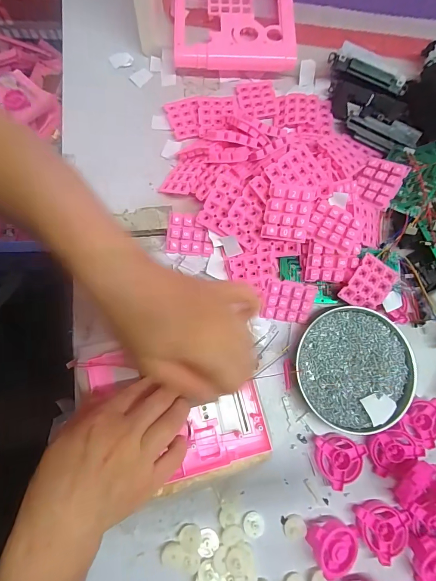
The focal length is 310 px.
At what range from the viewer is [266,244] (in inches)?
14.29

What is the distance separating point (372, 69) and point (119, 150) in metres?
0.40

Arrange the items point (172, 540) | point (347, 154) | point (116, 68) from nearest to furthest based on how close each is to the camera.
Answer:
point (172, 540) → point (347, 154) → point (116, 68)

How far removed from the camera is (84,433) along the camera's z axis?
0.756ft

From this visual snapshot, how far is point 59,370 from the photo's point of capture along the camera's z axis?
16.28 inches

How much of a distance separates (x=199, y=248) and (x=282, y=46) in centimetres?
29.5

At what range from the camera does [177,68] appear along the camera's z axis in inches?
16.74

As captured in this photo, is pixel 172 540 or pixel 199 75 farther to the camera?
pixel 199 75

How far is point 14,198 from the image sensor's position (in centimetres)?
24.0

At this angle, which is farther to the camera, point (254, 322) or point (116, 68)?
point (116, 68)

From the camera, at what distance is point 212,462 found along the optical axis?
0.30 meters

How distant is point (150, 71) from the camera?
1.420 ft

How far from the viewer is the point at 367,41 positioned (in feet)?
1.43

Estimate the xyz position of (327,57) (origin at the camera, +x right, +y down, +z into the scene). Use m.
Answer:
(0.148, -0.318, 0.423)

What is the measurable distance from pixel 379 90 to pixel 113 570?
2.105 feet

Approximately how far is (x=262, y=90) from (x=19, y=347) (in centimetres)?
47.7

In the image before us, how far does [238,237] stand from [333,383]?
0.20 meters

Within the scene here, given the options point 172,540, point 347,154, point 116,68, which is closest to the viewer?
point 172,540

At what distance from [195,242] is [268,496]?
299 millimetres

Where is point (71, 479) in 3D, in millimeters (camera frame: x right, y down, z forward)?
(-106, 136, 218)

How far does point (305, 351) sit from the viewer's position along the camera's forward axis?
1.204ft

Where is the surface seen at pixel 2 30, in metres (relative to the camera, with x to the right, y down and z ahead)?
(-0.670, -0.809, 0.941)

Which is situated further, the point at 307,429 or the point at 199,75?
the point at 199,75
